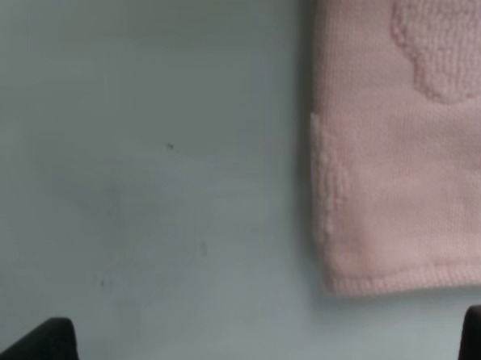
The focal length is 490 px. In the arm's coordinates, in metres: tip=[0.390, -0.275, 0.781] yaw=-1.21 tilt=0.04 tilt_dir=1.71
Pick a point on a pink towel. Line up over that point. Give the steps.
Pink towel: at (413, 177)
Going straight down, the gripper lands at: (269, 248)
Error right in the picture ≈ 0.039 m
Error up in the picture ≈ 0.027 m
Picture right, in the arm's axes = (cos(yaw), sin(yaw)) = (cos(-1.21), sin(-1.21)) = (0.353, -0.936)
Picture up, in the arm's axes = (-sin(yaw), cos(yaw)) = (0.936, 0.353)
Move = error right × picture right + error up × picture up = 0.039 × (0.353, -0.936) + 0.027 × (0.936, 0.353) = (0.039, -0.027) m
Goal = tip + move = (0.390, -0.275) + (0.039, -0.027) = (0.429, -0.302) m
Distance to move = √(0.039² + (-0.027)²) = 0.047 m
Already lined up (within 0.02 m)? 0.047 ≥ 0.02, so no
